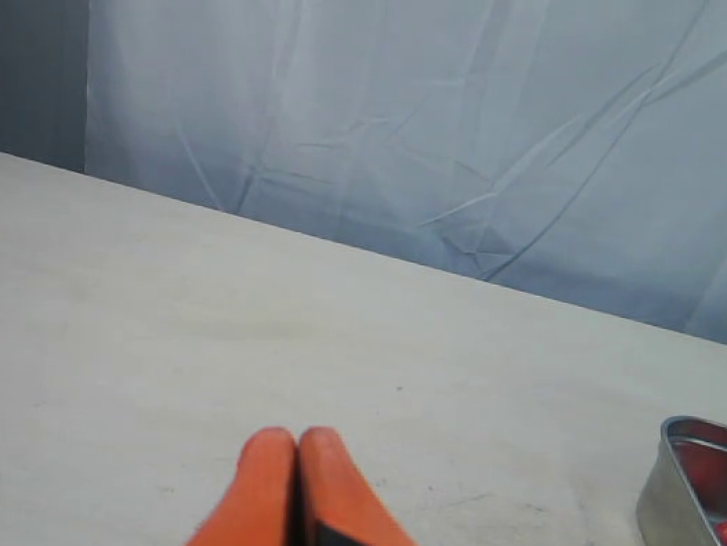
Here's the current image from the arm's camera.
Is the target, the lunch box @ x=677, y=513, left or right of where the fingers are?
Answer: Right.
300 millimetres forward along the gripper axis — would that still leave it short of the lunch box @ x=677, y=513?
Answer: No.
